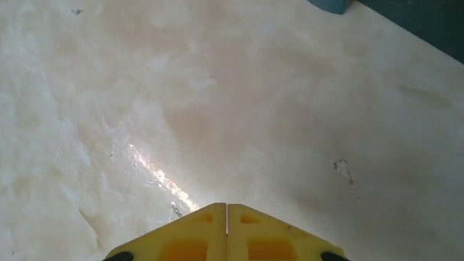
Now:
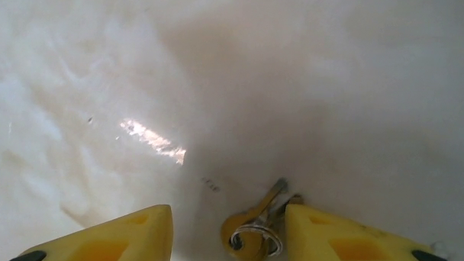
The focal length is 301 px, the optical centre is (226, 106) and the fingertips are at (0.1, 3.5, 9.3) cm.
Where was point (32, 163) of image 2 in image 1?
[67, 177]
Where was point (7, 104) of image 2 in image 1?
[60, 135]
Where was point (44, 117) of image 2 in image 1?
[82, 148]
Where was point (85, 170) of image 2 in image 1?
[100, 188]
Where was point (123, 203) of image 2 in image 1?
[120, 213]
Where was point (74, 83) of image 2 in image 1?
[106, 131]
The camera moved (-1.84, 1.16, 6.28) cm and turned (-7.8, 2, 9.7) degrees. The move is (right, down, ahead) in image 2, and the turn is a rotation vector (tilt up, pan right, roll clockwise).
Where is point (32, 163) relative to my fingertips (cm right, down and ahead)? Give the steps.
In image 1: (67, 177)
Lens distortion: small
Corrected for the turn = (67, 177) rotated by (7.8, -2, -9.7) degrees = (69, 162)
Parallax in x = 69 - 32 = 37 px
Pixels from centre = 69 - 226 = -157 px
Depth = (focal length × move right - pixels from centre × move ahead) / parallax = (301 × (-1.84) - (-157) × 6.28) / 37 = (-553.84 - (-985.96)) / 37 = 432.12 / 37 = 11.7 cm
Right of the camera ≈ -7.7 cm
Down from the camera ≈ 2.3 cm
Offset = (right, down, depth) - fingertips = (-7.7, 2.3, 11.7) - (0.1, 3.5, 9.3) = (-7.8, -1.2, 2.4) cm
Between the fingers? no
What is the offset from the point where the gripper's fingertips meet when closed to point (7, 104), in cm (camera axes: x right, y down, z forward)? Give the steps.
In image 1: (60, 135)
Lens distortion: small
Corrected for the turn = (60, 135) rotated by (7.8, -2, -9.7) degrees = (52, 123)
Parallax in x = 52 - 7 = 45 px
Pixels from centre = 52 - 226 = -174 px
Depth = (focal length × move right - pixels from centre × move ahead) / parallax = (301 × (-1.84) - (-174) × 6.28) / 45 = (-553.84 - (-1092.72)) / 45 = 538.88 / 45 = 12.0 cm
Right of the camera = (x - centre x) × depth / focal length = (7 - 226) × 12.0 / 301 = -8.7 cm
Down from the camera = (y - centre y) × depth / focal length = (104 - 106) × 12.0 / 301 = -0.1 cm
Offset = (right, down, depth) - fingertips = (-8.7, -0.1, 12.0) - (0.1, 3.5, 9.3) = (-8.8, -3.6, 2.7) cm
Between the fingers? no
